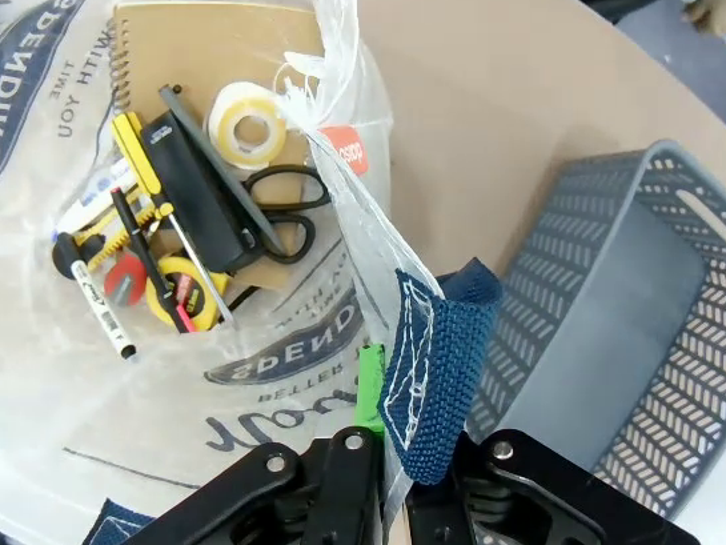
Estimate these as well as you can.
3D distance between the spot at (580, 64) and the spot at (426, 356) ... 28 cm
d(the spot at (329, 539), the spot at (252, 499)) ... 2 cm
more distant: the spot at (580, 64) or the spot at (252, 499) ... The spot at (580, 64)
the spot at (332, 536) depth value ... 7 cm
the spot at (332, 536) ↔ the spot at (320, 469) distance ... 2 cm
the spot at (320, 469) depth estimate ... 10 cm
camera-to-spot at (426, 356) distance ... 8 cm
